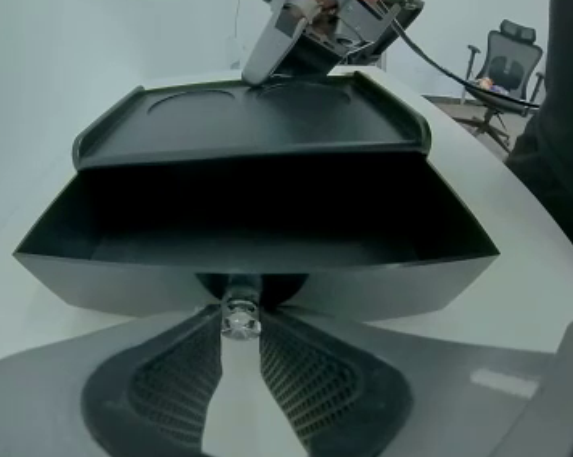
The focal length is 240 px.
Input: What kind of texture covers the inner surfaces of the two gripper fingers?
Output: They have a grid-like pattern of small raised or recessed cells.
Input: How far into the scene is the small knob located at (240, 308), counting from the camera?
Output: approx. 4 inches
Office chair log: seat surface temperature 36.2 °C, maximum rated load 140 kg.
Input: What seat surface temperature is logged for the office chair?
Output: 36.2 °C
Input: Give me the direct distance from the open drawer located at (256, 227) to the small knob located at (240, 308).
Output: approx. 4 inches
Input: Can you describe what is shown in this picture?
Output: A gripper with two dark fingers is at a clear knob on the front of a dark, pulled-out drawer on a white surface, with another piece of robotic equipment and an office chair behind.
Input: What's the depth to the open drawer located at (256, 227)?
Output: approx. 7 inches
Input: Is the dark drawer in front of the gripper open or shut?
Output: The drawer is open.
